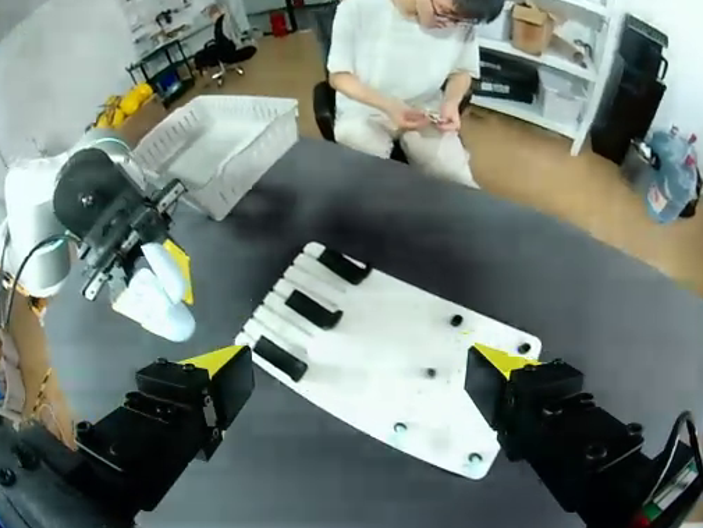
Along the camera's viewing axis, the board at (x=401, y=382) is 266 millimetres out.
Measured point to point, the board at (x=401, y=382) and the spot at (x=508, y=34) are 1760 millimetres apart.
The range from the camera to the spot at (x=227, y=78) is 2709 millimetres.
